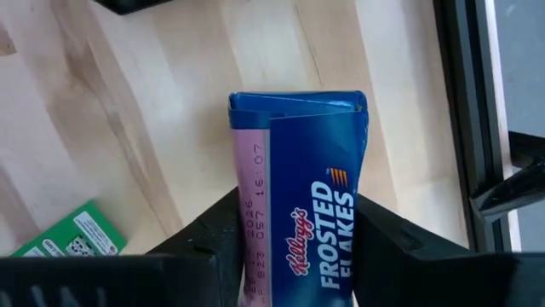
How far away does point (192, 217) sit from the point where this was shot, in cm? Its depth is about 20.9 cm.
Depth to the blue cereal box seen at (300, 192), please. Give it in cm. Its depth is about 7.4 cm.
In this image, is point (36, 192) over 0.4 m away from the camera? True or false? False.
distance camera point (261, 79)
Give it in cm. I'd say 19.2 cm.
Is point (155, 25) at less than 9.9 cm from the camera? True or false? False.
